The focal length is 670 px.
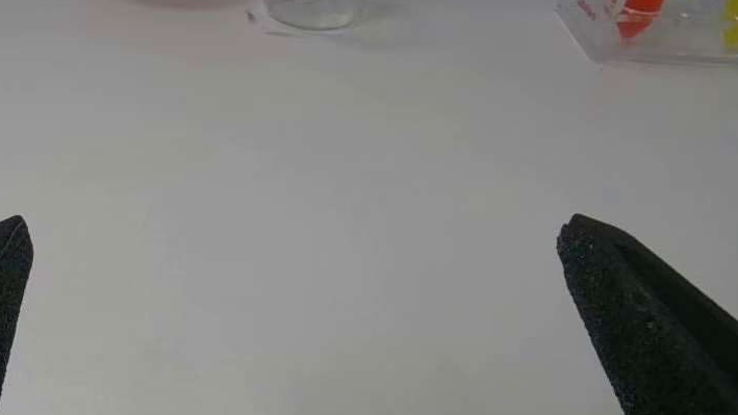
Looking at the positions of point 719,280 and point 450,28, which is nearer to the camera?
point 719,280

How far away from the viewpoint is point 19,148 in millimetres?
331

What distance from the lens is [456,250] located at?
0.325 meters

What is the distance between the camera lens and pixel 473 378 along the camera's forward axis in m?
0.270

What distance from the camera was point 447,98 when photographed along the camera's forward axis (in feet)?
1.403

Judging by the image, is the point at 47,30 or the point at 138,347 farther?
the point at 47,30

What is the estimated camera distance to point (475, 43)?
486 millimetres

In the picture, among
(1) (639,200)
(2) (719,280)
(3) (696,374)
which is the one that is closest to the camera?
(3) (696,374)

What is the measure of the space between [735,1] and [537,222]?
26.8 cm

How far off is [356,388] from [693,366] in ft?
0.581

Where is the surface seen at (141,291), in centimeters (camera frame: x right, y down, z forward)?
(-9.6, 3.5, 27.2)

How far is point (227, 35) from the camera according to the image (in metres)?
0.450

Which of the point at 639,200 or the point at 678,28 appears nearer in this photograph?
the point at 639,200

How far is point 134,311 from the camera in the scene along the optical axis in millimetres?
264

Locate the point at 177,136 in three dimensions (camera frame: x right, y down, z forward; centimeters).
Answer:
(-10.4, -3.9, 35.8)

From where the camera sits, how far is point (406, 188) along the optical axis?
0.356 m

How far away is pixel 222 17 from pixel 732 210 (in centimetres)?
32.9

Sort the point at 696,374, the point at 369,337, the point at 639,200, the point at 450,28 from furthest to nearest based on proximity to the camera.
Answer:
the point at 450,28, the point at 639,200, the point at 369,337, the point at 696,374

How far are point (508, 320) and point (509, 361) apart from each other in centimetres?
2.2

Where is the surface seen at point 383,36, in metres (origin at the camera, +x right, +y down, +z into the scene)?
(0.008, -0.116, 0.477)

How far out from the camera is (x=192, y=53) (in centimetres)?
42.7

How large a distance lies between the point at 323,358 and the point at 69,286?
11.2cm

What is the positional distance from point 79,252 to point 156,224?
1.51 inches
